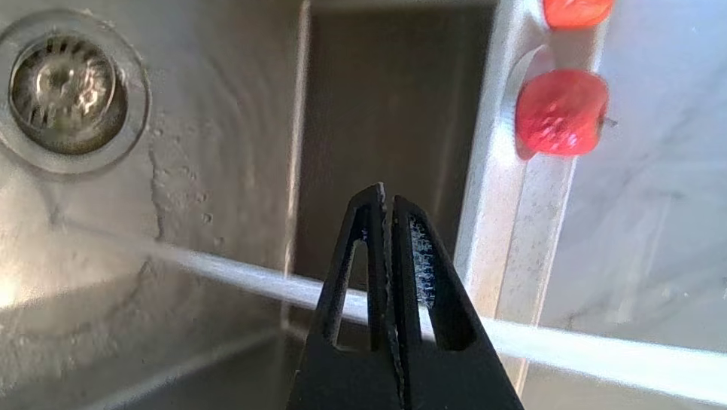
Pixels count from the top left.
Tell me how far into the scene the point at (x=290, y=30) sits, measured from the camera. Maybe 0.519 meters.
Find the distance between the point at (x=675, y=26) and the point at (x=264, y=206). ~0.423 meters
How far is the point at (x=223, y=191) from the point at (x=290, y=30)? roughly 0.183 meters
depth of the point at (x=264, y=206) Approximately 0.532 meters.
